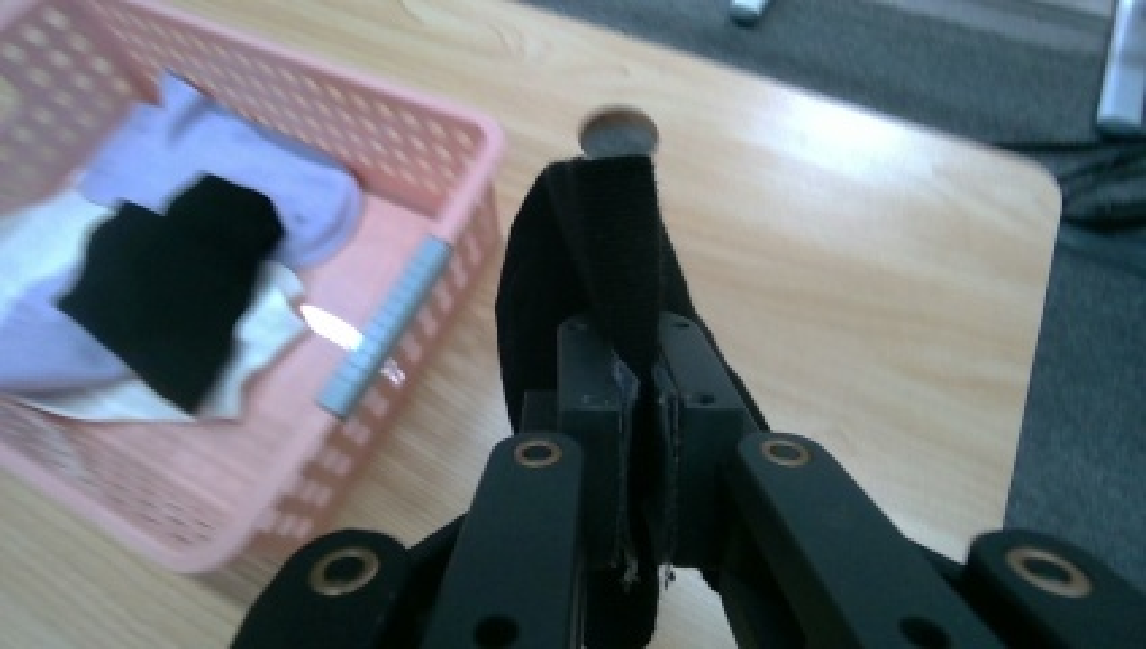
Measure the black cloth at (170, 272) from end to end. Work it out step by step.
True size ≈ 11.4 cm
Endpoints: (127, 364), (216, 178)
Apparent size = √((216 − 127)² + (364 − 178)²) = 206 px
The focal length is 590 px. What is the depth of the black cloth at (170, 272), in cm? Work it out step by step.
Depth = focal length × true size ÷ apparent size = 590 × 11.4 ÷ 206 = 32.7 cm
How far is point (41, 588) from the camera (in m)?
0.265
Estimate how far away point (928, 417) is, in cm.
28.5
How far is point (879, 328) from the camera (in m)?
0.306
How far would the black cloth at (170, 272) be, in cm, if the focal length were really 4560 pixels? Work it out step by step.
Depth = focal length × true size ÷ apparent size = 4560 × 11.4 ÷ 206 = 252.3 cm
